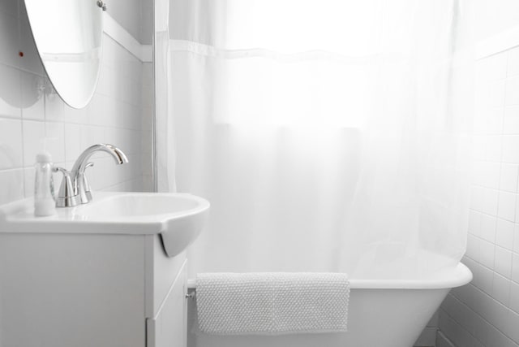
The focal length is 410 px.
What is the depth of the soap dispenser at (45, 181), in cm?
101.2
